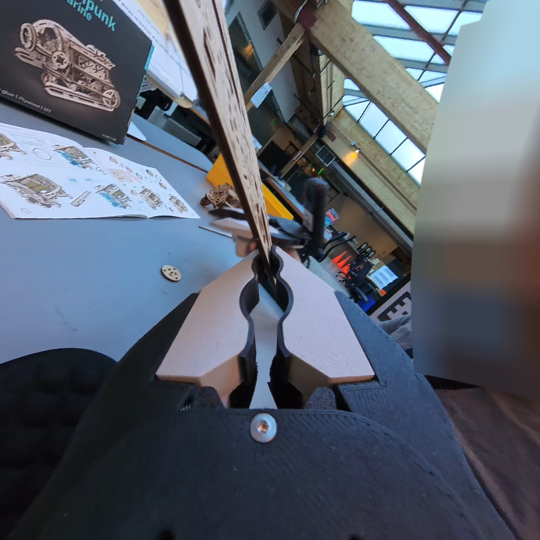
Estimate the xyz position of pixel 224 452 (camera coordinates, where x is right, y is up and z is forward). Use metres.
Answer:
(-0.009, -0.037, 0.047)

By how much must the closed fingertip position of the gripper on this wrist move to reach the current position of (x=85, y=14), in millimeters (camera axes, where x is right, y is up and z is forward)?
(-231, 306, 131)

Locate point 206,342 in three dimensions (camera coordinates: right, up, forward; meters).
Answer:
(-0.021, -0.024, 0.074)

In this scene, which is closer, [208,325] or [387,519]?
[387,519]

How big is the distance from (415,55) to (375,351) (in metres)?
7.24

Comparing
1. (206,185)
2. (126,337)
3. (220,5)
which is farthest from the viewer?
(206,185)

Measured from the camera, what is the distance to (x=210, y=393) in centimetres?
6.0

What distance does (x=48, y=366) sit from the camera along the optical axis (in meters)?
0.13

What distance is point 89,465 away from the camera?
0.05 m

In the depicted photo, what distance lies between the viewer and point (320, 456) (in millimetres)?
46

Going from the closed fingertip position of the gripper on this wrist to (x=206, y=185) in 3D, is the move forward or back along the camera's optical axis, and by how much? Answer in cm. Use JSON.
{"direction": "forward", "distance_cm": 53.1}

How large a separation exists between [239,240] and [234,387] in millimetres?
282

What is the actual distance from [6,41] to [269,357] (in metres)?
0.48

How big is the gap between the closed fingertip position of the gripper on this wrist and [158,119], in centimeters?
510.7

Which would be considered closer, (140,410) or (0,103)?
(140,410)

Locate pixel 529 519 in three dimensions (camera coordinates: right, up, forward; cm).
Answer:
(18.5, -17.8, 16.2)

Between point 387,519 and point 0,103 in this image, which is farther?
point 0,103

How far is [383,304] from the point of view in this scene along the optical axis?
0.90m

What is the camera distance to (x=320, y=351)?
0.07 m

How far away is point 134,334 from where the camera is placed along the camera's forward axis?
20.1 centimetres

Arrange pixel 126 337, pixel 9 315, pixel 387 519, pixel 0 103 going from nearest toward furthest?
1. pixel 387 519
2. pixel 9 315
3. pixel 126 337
4. pixel 0 103

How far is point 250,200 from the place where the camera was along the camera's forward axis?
3.55 inches

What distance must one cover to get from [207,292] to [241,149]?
0.191 feet

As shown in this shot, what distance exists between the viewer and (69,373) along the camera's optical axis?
0.440 ft

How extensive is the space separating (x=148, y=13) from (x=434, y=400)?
625 millimetres

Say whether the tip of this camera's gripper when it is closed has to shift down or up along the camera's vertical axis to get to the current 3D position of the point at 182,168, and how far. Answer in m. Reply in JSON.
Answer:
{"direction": "up", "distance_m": 0.267}

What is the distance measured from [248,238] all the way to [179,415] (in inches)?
11.80
